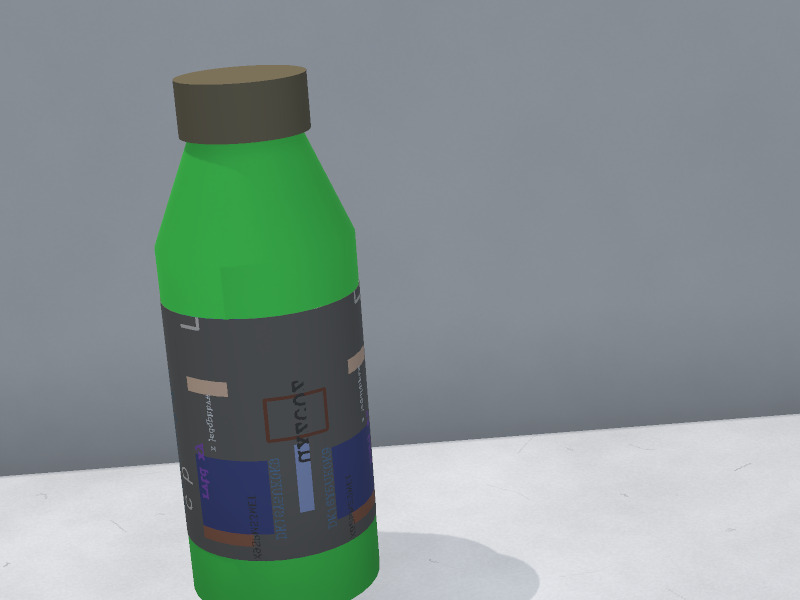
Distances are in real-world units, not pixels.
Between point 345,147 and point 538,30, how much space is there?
0.065 metres

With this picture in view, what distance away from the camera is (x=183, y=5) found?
390mm

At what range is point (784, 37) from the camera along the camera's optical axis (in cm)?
40.1

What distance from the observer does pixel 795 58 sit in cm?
40.3

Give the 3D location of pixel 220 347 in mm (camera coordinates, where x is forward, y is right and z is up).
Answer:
(306, -40, -10)

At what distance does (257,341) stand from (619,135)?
0.497ft

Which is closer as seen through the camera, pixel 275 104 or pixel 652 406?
pixel 275 104

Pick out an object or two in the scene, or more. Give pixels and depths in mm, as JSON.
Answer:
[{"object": "bottle", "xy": [265, 347], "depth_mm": 305}]

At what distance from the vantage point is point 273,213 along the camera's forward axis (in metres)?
0.302

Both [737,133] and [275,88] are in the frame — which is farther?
[737,133]

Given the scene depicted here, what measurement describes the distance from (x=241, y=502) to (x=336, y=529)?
0.024 metres

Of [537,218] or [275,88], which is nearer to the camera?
[275,88]

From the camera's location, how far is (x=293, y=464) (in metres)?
0.314

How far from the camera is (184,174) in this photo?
1.013 feet

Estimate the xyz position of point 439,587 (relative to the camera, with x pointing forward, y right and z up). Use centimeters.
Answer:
(33.4, 1.0, -6.9)

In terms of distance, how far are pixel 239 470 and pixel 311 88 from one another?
131mm

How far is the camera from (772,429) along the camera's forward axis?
413mm

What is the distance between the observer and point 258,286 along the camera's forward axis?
301 millimetres
